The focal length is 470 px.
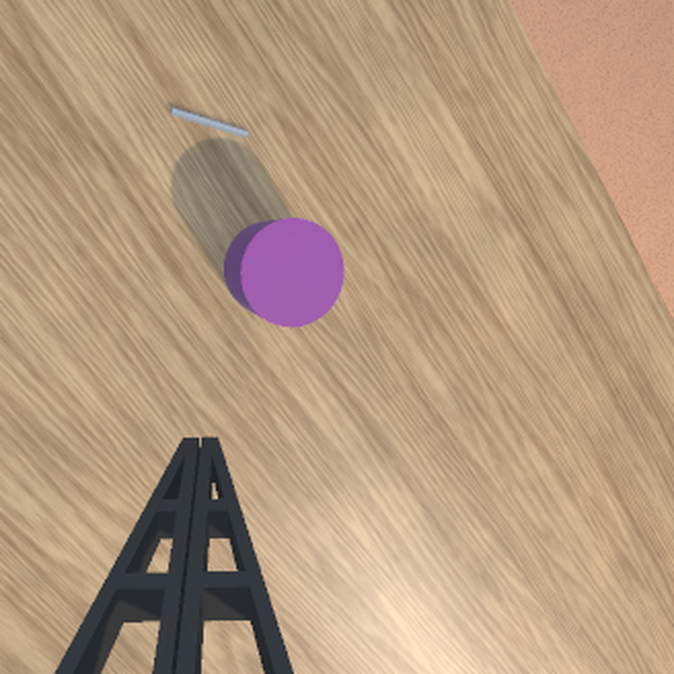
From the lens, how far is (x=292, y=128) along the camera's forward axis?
20.5 cm

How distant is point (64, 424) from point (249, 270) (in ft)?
0.338

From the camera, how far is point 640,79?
147.4 centimetres

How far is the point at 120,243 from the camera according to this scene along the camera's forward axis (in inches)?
7.19

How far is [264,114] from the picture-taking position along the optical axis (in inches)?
7.80

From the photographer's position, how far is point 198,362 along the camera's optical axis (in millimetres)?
208

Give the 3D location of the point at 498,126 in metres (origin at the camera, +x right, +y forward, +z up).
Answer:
(0.079, 0.253, 0.111)

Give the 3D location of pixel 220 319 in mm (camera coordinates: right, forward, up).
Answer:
(-55, 209, 9)

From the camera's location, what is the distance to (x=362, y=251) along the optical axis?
0.765ft

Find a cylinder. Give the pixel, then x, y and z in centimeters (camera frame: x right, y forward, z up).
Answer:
(284,270), at (-2.3, 18.4, 2.7)

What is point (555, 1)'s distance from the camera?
1.300m

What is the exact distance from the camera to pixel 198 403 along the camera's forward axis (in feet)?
0.696
